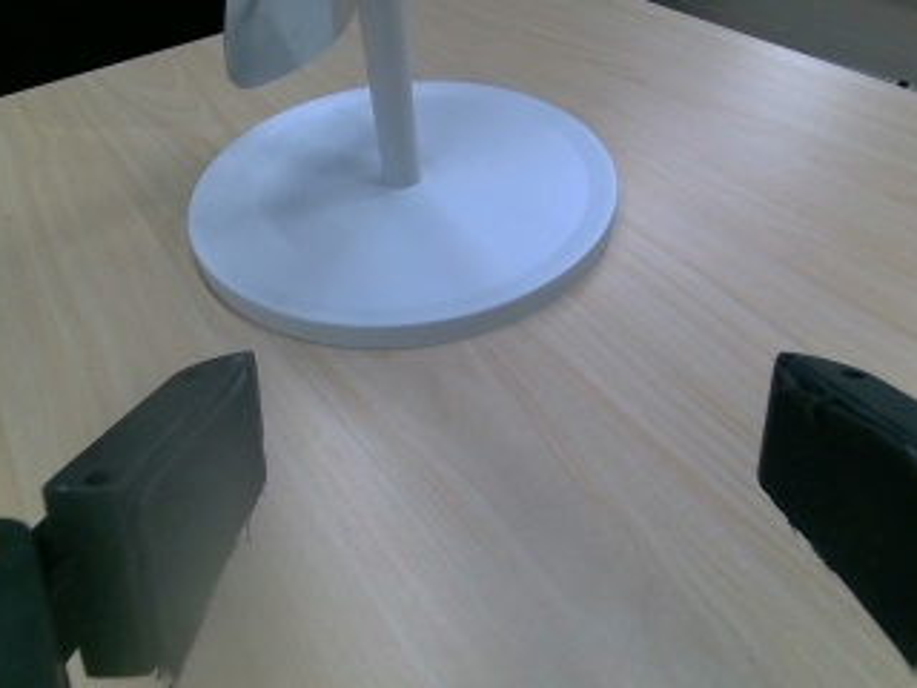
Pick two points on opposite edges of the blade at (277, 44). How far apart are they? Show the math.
Real size: about 3.9 cm
Endpoints: (224, 44), (330, 44)
Apparent size = 330 - 224 = 106 px
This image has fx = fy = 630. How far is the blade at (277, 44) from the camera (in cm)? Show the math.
Depth = focal length * real size / apparent size = 630 * 3.9 / 106 = 23.2 cm
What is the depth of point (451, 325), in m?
0.241
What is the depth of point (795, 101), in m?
0.363
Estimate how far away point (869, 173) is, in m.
0.311
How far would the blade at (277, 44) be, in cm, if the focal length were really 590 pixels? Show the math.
Depth = focal length * real size / apparent size = 590 * 3.9 / 106 = 21.7 cm
